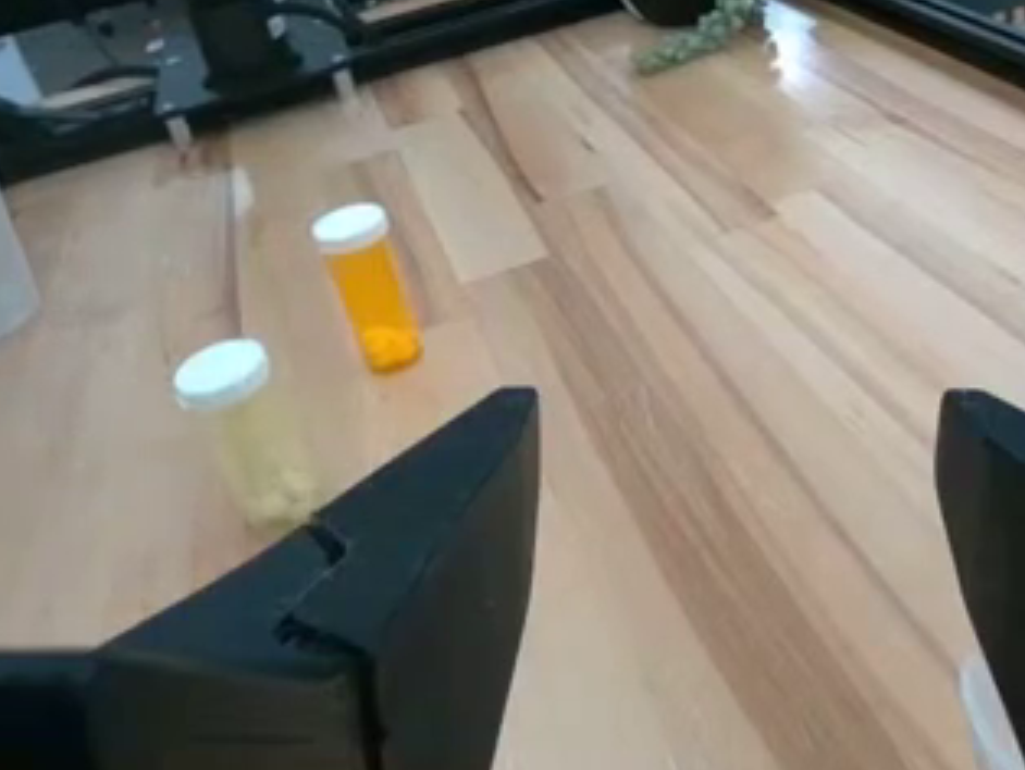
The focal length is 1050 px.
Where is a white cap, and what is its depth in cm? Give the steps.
Position in the image: (220, 373)
Endpoints: (175, 391), (264, 361)
Size in the image = sqrt((264 - 175)^2 + (391 - 361)^2) = 94 px
Real size: about 2.6 cm
Depth = focal length * real size / size in the image = 1050 * 2.6 / 94 = 29.0 cm
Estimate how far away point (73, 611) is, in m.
0.317
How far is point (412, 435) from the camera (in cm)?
36.5
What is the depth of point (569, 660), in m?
0.269
